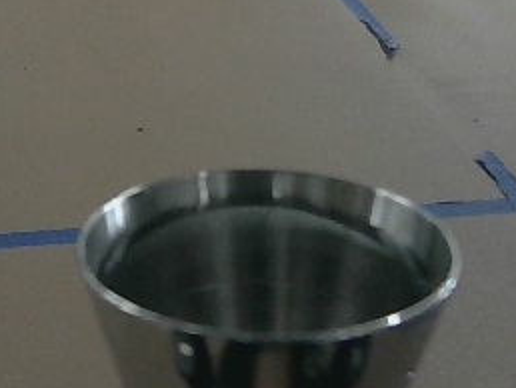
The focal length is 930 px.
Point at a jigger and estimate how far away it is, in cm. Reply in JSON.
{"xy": [285, 349], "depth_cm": 13.7}
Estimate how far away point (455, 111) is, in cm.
43.8
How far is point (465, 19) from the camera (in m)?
0.549
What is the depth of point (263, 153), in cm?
40.2
